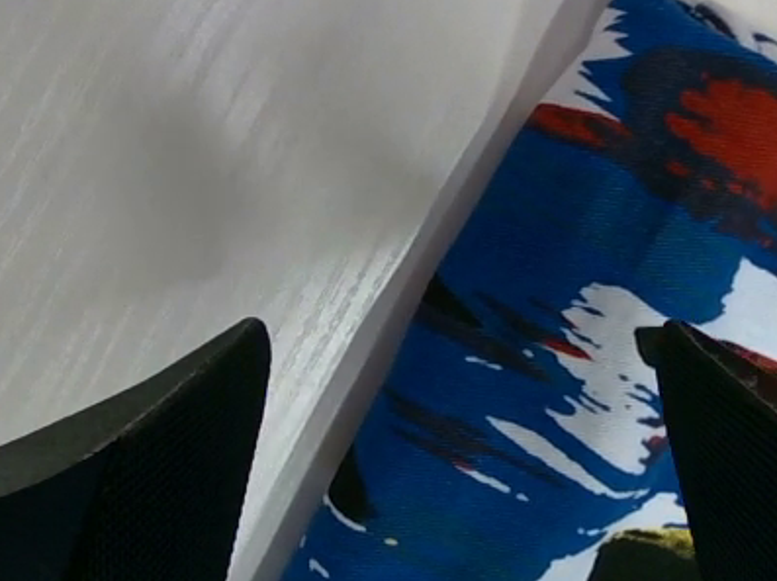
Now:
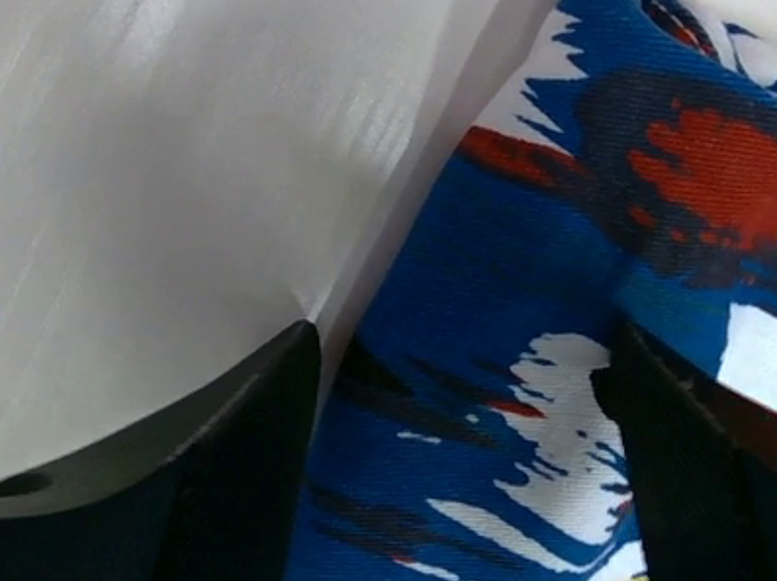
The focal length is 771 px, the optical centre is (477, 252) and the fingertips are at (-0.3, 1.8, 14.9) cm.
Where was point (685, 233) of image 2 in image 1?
[715, 182]
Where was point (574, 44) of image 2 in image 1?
[621, 30]
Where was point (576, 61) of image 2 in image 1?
[623, 43]
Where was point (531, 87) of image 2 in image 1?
[586, 67]
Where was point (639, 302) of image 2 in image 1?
[675, 245]
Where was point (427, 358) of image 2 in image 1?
[493, 295]
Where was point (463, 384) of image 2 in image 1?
[522, 322]
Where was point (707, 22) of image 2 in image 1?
[738, 29]
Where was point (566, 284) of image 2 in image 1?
[613, 234]
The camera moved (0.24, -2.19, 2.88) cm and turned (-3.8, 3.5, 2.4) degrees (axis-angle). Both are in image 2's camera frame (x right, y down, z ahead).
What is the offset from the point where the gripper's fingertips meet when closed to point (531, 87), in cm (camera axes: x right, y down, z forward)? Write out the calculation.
Match in image 1: (586, 67)
Lens distortion: small
With the camera's turn undone = (586, 67) rotated by (3.8, -3.5, -2.4) degrees = (531, 10)
Shift in y = 10 − 87 = -77 px
Pixels from centre = 10 − 252 = -242 px
Depth = (focal length × move down − pixels from centre × move ahead) ÷ shift = (771 × (-2.19) − (-242) × 2.88) ÷ (-77) = (-1688.49 − (-696.96)) ÷ (-77) = -991.53 ÷ (-77) = 12.9 cm
Right of the camera = (x − centre x) × depth ÷ focal length = (531 − 477) × 12.9 ÷ 771 = 0.9 cm
Down from the camera = (y − centre y) × depth ÷ focal length = (87 − 252) × 12.9 ÷ 771 = -2.8 cm
Offset = (right, down, depth) − fingertips = (0.9, -2.8, 12.9) − (-0.3, 1.8, 14.9) = (1.2, -4.6, -2.0) cm
Is that point where the fingertips would close? no
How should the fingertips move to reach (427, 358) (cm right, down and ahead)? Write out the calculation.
Match in image 1: (493, 295)
Lens distortion: small
With the camera's turn undone = (493, 295) rotated by (3.8, -3.5, -2.4) degrees = (447, 244)
Shift in y = 244 − 358 = -114 px
Pixels from centre = 244 − 252 = -8 px
Depth = (focal length × move down − pixels from centre × move ahead) ÷ shift = (771 × (-2.19) − (-8) × 2.88) ÷ (-114) = (-1688.49 − (-23.04)) ÷ (-114) = -1665.45 ÷ (-114) = 14.6 cm
Right of the camera = (x − centre x) × depth ÷ focal length = (427 − 477) × 14.6 ÷ 771 = -0.9 cm
Down from the camera = (y − centre y) × depth ÷ focal length = (358 − 252) × 14.6 ÷ 771 = 2.0 cm
Offset = (right, down, depth) − fingertips = (-0.9, 2.0, 14.6) − (-0.3, 1.8, 14.9) = (-0.6, 0.2, -0.3) cm
Is that point where the fingertips would close? yes
